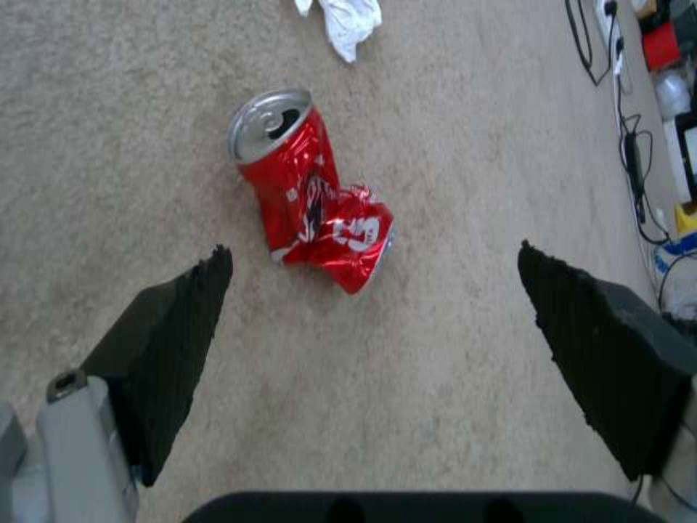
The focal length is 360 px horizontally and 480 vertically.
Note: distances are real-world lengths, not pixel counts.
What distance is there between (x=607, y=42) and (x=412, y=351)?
1412 millimetres

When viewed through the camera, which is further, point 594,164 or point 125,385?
point 594,164

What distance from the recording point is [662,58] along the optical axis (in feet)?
7.118

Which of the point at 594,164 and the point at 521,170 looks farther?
the point at 594,164

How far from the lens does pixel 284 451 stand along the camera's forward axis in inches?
8.99

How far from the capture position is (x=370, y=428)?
0.279 m

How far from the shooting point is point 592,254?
0.779 meters

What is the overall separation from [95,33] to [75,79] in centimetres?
2.4

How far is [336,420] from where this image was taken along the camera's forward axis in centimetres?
25.8

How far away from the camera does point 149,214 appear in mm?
194

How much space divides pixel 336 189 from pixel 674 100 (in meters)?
3.103

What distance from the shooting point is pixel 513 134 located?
565 millimetres

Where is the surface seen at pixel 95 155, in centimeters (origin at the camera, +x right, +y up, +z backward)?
(-13.1, 4.1, -18.0)

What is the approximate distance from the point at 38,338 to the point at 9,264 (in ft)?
0.088

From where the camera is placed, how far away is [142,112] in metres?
0.199

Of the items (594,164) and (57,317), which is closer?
(57,317)

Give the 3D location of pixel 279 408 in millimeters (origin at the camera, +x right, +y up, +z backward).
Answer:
(-46, -72, -231)
